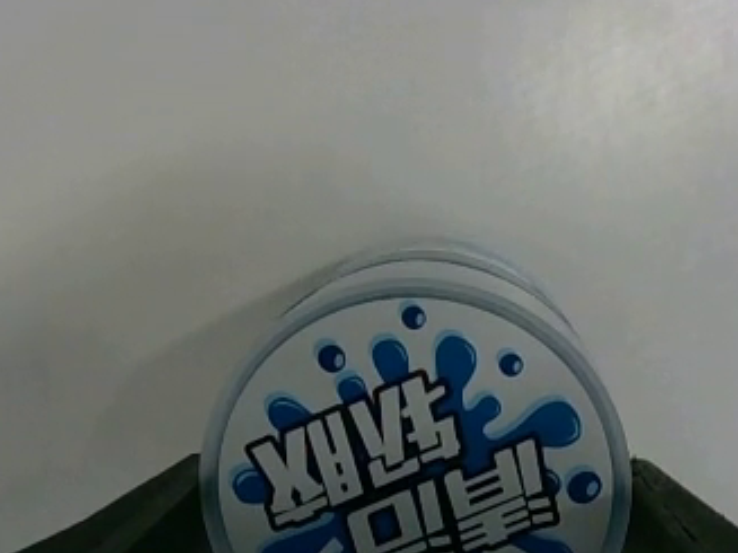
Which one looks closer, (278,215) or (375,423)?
(375,423)

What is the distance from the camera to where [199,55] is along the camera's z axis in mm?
218

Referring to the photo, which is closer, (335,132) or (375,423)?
(375,423)

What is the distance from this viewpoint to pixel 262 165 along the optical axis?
0.220m

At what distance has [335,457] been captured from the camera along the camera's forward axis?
12.6 cm

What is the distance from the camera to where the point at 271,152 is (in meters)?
0.219

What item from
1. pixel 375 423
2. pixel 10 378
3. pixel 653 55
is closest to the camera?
pixel 375 423

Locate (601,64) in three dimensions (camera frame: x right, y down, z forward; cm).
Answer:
(5.5, -5.0, 21.1)

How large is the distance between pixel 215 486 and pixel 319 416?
1.9 centimetres

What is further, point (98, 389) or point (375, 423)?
point (98, 389)

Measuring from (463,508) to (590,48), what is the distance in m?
0.128

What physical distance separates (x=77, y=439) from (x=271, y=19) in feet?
0.376

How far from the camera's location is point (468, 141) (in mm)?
215

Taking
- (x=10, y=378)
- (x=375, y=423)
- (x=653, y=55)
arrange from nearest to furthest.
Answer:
(x=375, y=423), (x=653, y=55), (x=10, y=378)

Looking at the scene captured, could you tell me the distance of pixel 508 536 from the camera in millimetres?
124

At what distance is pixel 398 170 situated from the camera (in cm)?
21.7

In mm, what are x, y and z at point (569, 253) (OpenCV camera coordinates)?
(49, -5, 216)

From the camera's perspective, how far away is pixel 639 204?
0.213 m

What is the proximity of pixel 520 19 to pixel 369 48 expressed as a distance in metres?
0.036

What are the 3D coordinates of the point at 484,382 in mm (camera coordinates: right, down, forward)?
(16, 15, 122)

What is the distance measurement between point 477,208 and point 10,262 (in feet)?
0.379

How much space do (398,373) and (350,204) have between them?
100 mm

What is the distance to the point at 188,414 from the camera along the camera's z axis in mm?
227
